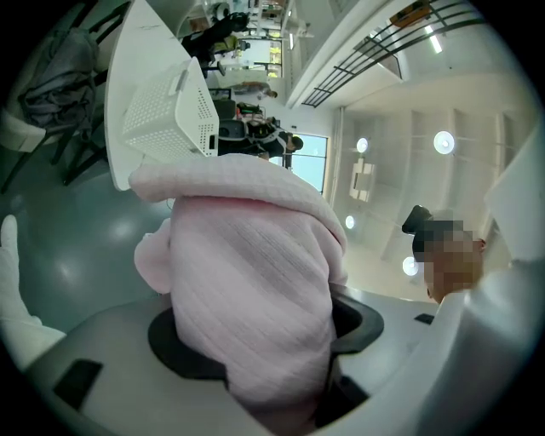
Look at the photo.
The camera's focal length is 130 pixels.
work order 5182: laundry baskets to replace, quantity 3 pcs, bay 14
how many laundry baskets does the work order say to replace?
3 pcs
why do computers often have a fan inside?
the fan moves air over hot parts like the processor so they don't overheat.
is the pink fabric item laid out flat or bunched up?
it's bunched up and held between the gripper's jaws.
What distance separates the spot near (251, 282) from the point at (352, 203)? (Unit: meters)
6.03 m.
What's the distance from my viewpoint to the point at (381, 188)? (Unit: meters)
3.80 m.
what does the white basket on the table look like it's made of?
plastic, by the look of it
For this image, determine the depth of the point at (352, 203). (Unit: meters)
4.92 m.
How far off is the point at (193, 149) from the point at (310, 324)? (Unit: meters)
0.58 m.
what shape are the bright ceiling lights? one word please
round
